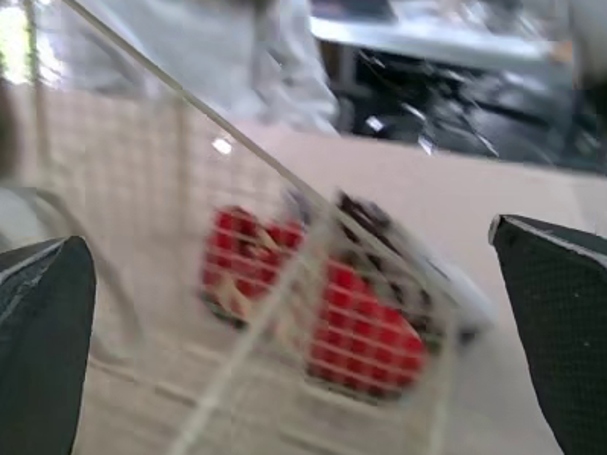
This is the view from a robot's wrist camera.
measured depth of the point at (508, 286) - 0.10 meters
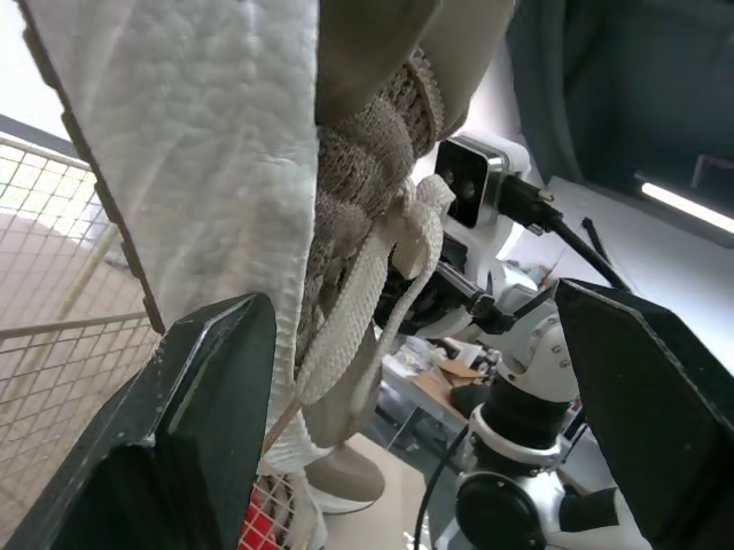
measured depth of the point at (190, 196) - 0.09 meters
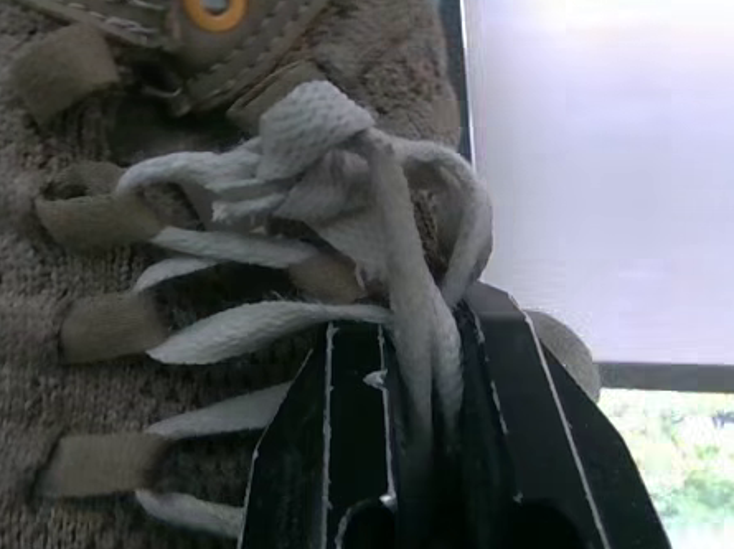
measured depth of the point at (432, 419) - 0.08 meters
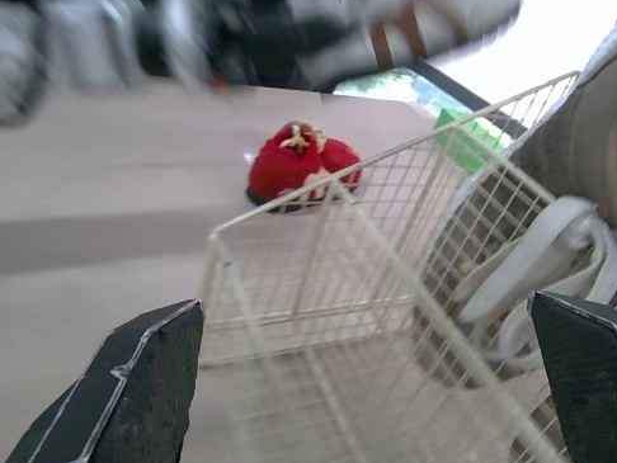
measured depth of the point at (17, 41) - 0.30 meters
